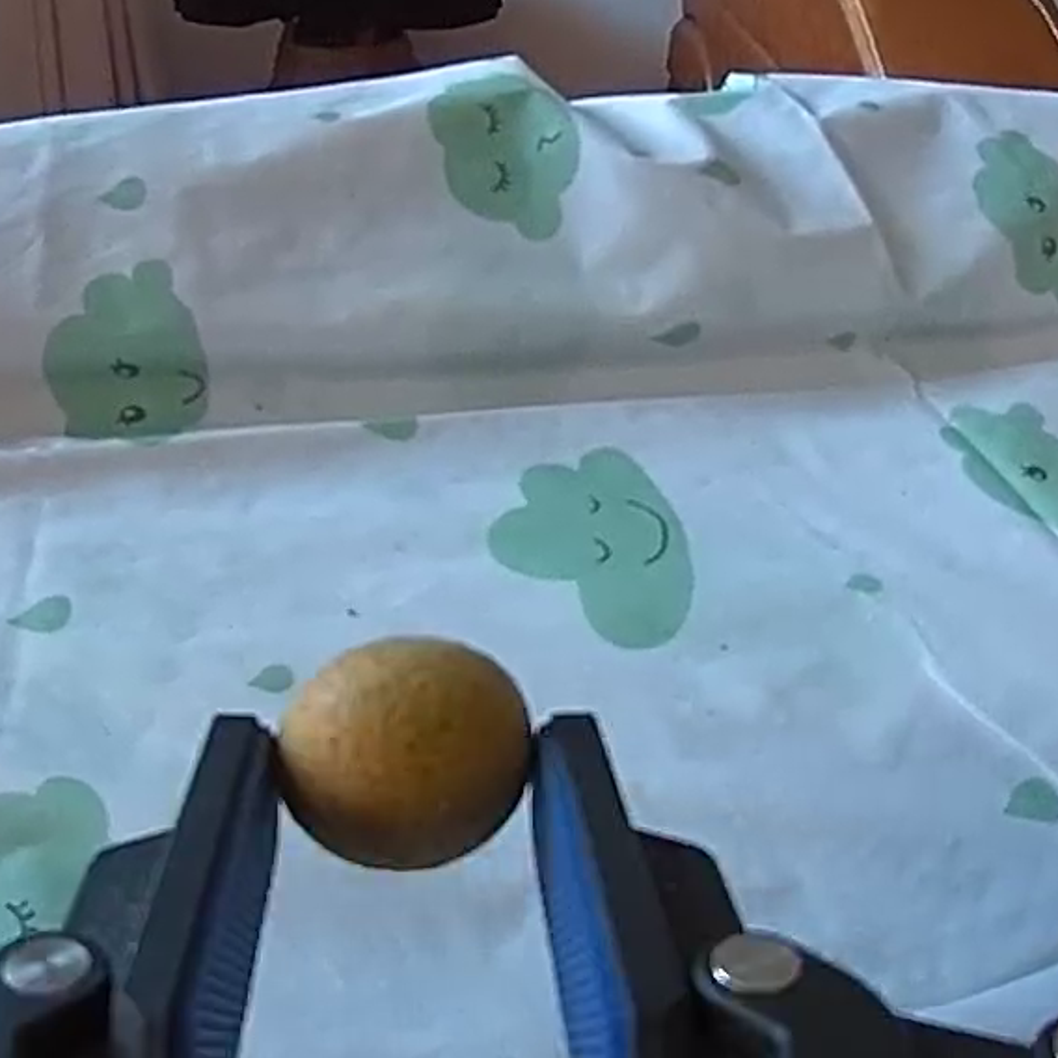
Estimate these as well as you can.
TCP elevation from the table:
2.2 inches
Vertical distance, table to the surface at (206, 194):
1.8 inches
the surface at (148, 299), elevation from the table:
1.0 inches
